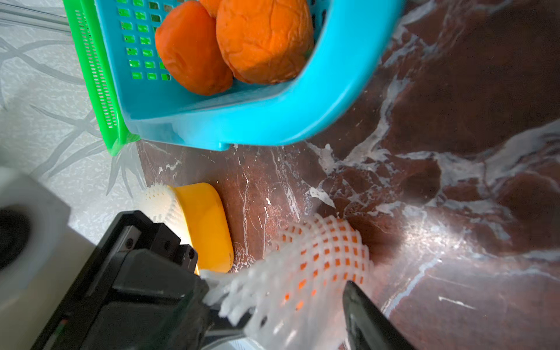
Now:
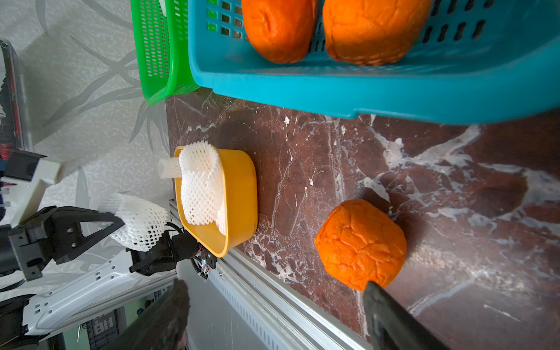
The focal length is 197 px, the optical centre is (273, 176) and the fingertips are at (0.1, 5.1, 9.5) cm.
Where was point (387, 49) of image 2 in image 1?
[281, 67]
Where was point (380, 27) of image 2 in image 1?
[263, 49]
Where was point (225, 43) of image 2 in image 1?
[154, 87]
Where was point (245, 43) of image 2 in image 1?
[175, 83]
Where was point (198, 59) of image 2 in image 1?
[127, 108]
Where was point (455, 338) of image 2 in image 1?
[425, 338]
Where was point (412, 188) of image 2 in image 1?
[350, 190]
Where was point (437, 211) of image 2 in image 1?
[375, 209]
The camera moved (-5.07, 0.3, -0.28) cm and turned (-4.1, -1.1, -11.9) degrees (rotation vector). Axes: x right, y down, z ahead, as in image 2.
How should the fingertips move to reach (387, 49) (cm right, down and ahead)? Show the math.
In image 1: (281, 67)
Lens distortion: small
With the camera's turn undone = (281, 67) rotated by (4.1, 1.1, 11.9) degrees = (310, 52)
Shift in x = 310 - 387 = -77 px
Pixels from centre = 310 - 273 = 37 px
Depth = (focal length * move right - pixels from centre * move ahead) / shift = (197 * (-5.07) - 37 * (-0.28)) / (-77) = (-998.79 - (-10.36)) / (-77) = -988.43 / (-77) = 12.8 cm
Right of the camera ≈ 7.5 cm
Down from the camera ≈ -7.7 cm
Offset = (right, down, depth) - fingertips = (7.5, -7.7, 12.8) - (0.1, 5.1, 9.5) = (7.4, -12.8, 3.3) cm
Would the fingertips close on that exact spot? no
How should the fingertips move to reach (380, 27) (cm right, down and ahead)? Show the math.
In image 1: (263, 49)
Lens distortion: small
With the camera's turn undone = (263, 49) rotated by (4.1, 1.1, 11.9) degrees = (296, 29)
Shift in x = 296 - 380 = -84 px
Pixels from centre = 296 - 273 = 23 px
Depth = (focal length * move right - pixels from centre * move ahead) / shift = (197 * (-5.07) - 23 * (-0.28)) / (-84) = (-998.79 - (-6.44)) / (-84) = -992.35 / (-84) = 11.8 cm
Right of the camera ≈ 6.5 cm
Down from the camera ≈ -8.3 cm
Offset = (right, down, depth) - fingertips = (6.5, -8.3, 11.8) - (0.1, 5.1, 9.5) = (6.4, -13.4, 2.3) cm
Would the fingertips close on that exact spot? no
